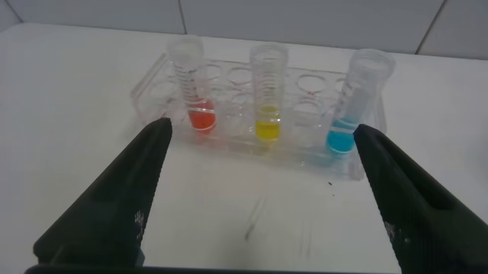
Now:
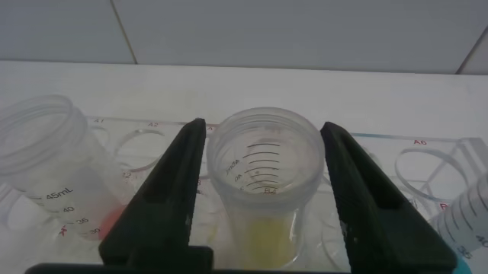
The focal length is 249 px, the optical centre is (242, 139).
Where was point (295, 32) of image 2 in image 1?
[301, 17]
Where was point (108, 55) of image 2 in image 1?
[166, 27]
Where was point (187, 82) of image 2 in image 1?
[222, 49]
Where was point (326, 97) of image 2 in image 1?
[319, 64]
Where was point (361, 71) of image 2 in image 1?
[348, 48]
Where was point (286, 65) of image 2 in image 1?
[294, 41]
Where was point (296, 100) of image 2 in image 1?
[298, 64]
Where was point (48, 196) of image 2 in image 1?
[187, 73]
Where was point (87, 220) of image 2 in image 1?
[195, 90]
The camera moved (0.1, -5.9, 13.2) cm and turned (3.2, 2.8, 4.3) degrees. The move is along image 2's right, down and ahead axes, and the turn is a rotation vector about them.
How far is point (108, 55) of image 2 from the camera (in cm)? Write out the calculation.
Match in image 1: (166, 27)
Lens distortion: small
With the camera's turn undone = (166, 27) rotated by (-3.2, -2.8, -4.3) degrees = (147, 48)
Parallax in x = 147 − 108 = 39 px
Pixels from centre = 147 − 242 = -95 px
Depth = (focal length × move right − pixels from centre × move ahead) ÷ parallax = (249 × 0.1 − (-95) × 13.2) ÷ 39 = (24.9 − (-1254)) ÷ 39 = 1278.9 ÷ 39 = 32.8 cm
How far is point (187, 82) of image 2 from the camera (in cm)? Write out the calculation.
Match in image 1: (222, 49)
Lens distortion: small
With the camera's turn undone = (222, 49) rotated by (-3.2, -2.8, -4.3) degrees = (204, 66)
Parallax in x = 204 − 187 = 17 px
Pixels from centre = 204 − 242 = -38 px
Depth = (focal length × move right − pixels from centre × move ahead) ÷ parallax = (249 × 0.1 − (-38) × 13.2) ÷ 17 = (24.9 − (-501.6)) ÷ 17 = 526.5 ÷ 17 = 31.0 cm
